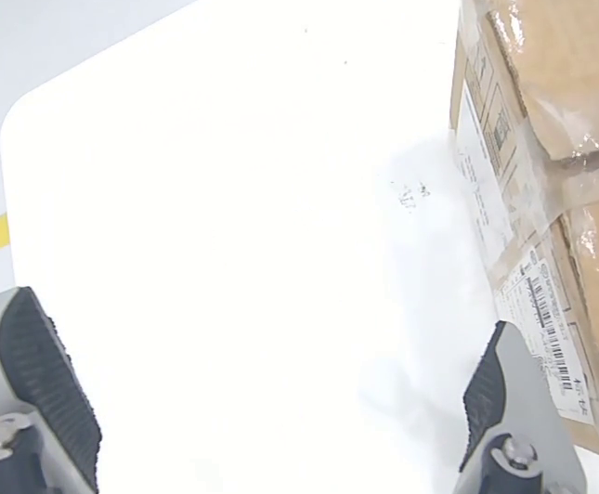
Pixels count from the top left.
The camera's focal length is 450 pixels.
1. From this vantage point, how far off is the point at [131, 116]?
Maybe 18.2 in.
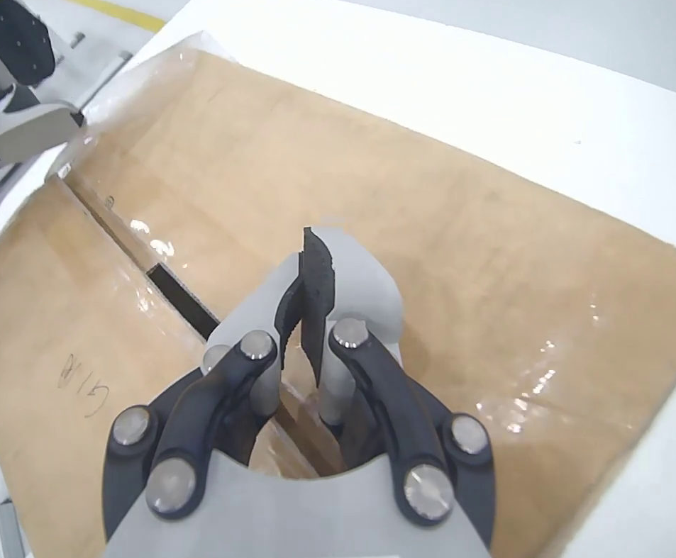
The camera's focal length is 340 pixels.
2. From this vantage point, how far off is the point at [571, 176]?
Maybe 11.0 in.
